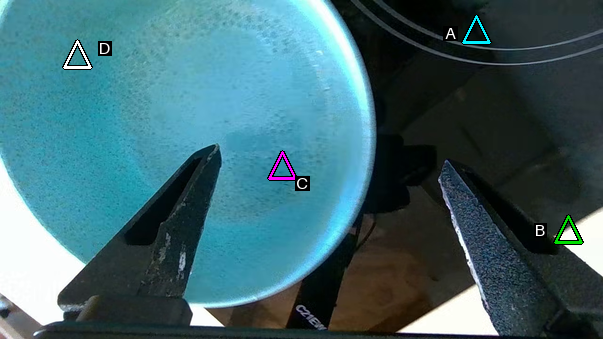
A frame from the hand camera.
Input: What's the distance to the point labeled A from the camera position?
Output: around 128 mm
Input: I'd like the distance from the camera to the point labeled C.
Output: around 153 mm
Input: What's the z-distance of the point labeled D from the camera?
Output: around 137 mm
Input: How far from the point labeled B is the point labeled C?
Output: around 147 mm
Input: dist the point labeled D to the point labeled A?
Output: around 176 mm
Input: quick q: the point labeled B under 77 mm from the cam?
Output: no
